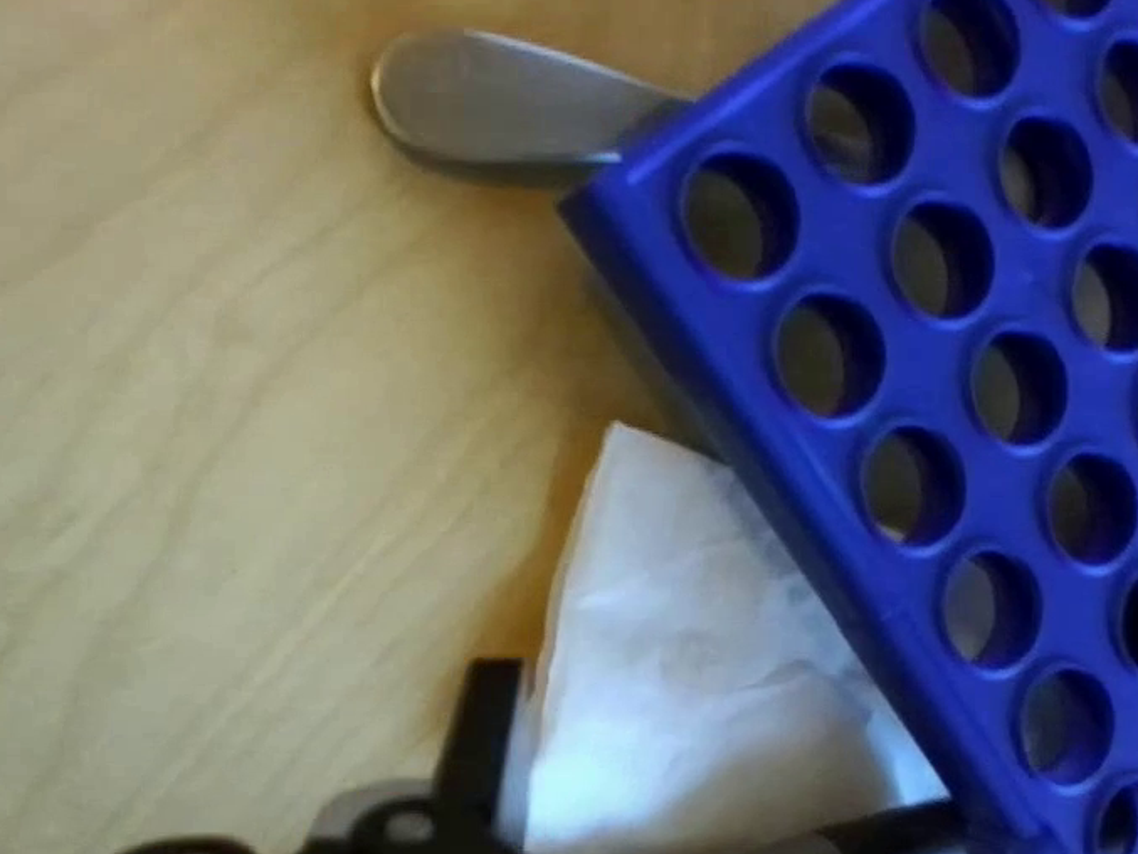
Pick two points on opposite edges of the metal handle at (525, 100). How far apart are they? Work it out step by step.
Real span ≈ 2.4 cm
Edges: (512, 166), (537, 46)
Apparent span = √((537 - 512)² + (166 - 46)²) = 123 px
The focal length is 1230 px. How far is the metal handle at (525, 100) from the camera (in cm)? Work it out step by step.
Distance = focal length · real span / apparent span = 1230 · 2.4 / 123 = 24.0 cm
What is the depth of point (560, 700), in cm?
25.9
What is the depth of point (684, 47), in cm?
26.1
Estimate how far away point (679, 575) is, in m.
0.27
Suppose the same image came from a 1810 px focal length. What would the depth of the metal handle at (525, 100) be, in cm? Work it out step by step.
Distance = focal length · real span / apparent span = 1810 · 2.4 / 123 = 35.3 cm
